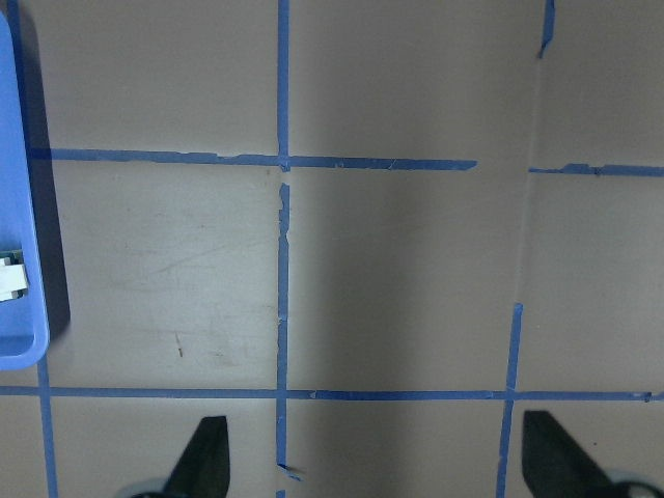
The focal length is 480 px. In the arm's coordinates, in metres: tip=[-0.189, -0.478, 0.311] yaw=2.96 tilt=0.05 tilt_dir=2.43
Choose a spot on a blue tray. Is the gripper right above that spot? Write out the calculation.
Blue tray: at (24, 321)
Where the gripper would land: (334, 263)
Gap right in the image ≈ -0.306 m
Gap up in the image ≈ -0.049 m
Image right, in the arm's axes = (cos(yaw), sin(yaw)) = (cos(2.96), sin(2.96)) = (-0.984, 0.181)
Image up, in the arm's axes = (-sin(yaw), cos(yaw)) = (-0.181, -0.984)
Move = gap right × image right + gap up × image up = -0.306 × (-0.984, 0.181) + (-0.049) × (-0.181, -0.984) = (0.310, -0.007) m
Goal = tip + move = (-0.189, -0.478) + (0.310, -0.007) = (0.121, -0.485) m
Length of the move = √(0.310² + (-0.007)²) = 0.310 m
Lined up (within 0.02 m)? 0.310 ≥ 0.02, so no
